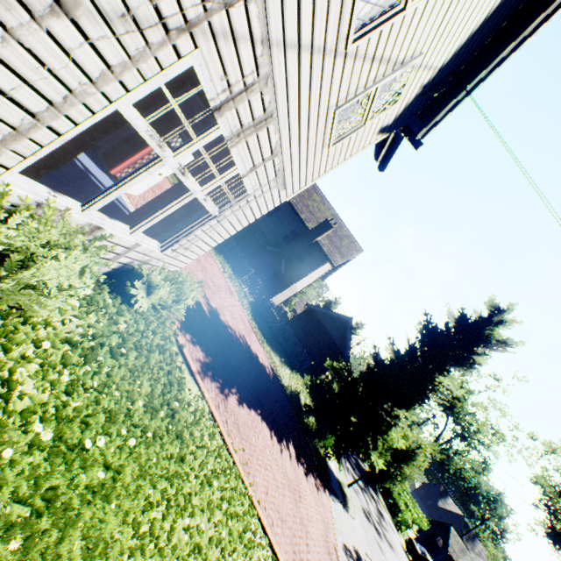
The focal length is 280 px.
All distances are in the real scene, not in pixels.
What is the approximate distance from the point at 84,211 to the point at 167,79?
180cm

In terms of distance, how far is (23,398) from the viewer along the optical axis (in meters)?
2.30

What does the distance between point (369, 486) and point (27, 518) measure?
119ft

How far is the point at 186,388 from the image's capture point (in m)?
5.35

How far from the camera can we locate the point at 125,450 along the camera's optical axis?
2.95 m

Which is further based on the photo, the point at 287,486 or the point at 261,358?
the point at 261,358

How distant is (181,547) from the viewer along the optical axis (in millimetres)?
3764

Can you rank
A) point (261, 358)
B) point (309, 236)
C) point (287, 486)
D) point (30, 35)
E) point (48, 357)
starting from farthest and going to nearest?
point (309, 236) > point (261, 358) > point (287, 486) > point (48, 357) > point (30, 35)

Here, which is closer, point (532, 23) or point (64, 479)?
point (64, 479)

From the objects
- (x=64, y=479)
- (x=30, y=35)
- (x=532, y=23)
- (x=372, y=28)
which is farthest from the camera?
(x=532, y=23)

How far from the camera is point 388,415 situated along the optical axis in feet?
51.9

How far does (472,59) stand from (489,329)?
49.3 feet

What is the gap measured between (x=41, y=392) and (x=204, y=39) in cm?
327

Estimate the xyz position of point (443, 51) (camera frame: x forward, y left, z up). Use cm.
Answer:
(457, -267, 374)

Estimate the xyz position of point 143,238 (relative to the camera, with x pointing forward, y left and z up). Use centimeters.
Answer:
(480, 235, 71)

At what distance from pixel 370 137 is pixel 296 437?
525 inches

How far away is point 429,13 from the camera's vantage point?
3.57m

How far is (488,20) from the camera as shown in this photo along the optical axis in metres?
4.53

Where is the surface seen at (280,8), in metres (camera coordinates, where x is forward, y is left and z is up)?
(2.42, 0.00, 2.35)

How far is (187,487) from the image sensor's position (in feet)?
14.5

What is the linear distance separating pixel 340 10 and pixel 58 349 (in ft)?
14.7

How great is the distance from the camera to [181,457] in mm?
4398
